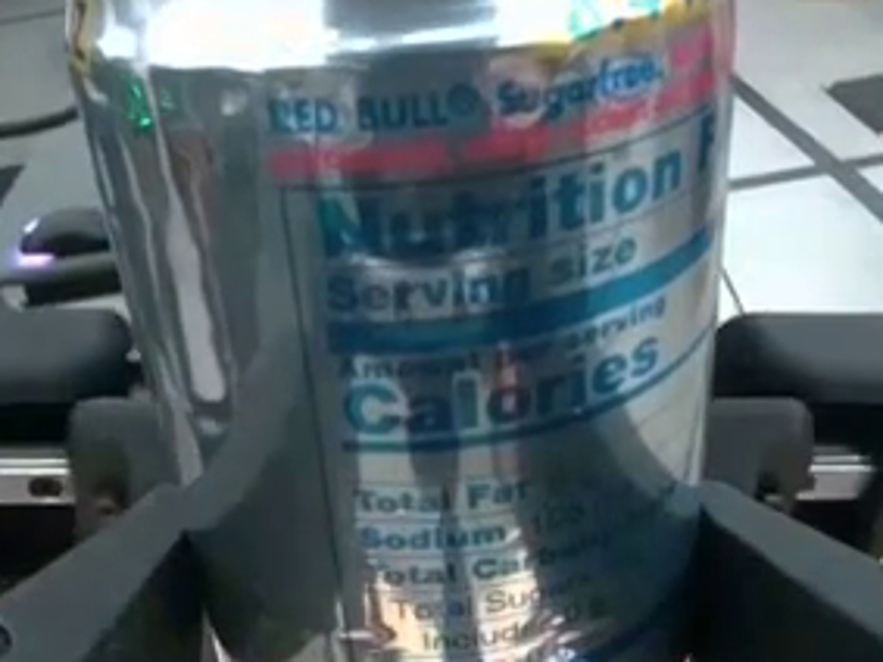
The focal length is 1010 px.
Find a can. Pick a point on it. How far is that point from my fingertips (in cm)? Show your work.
Where the fingertips would meet: pixel (454, 519), depth ~ 10.9 cm
Can: pixel (404, 42), depth ~ 6.3 cm
Forward = object depth - fingertip depth = 6.3 - 10.9 = -4.6 cm
Right of the fingertips ~ -0.8 cm
Down from the fingertips ~ -3.8 cm
Total distance = sqrt(forward**2 + right**2 + down**2) = sqrt((-4.6)**2 + (-0.8)**2 + (-3.8)**2) = 6.0 cm
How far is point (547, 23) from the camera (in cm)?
6.4
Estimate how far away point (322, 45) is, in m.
0.064
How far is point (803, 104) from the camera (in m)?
3.483
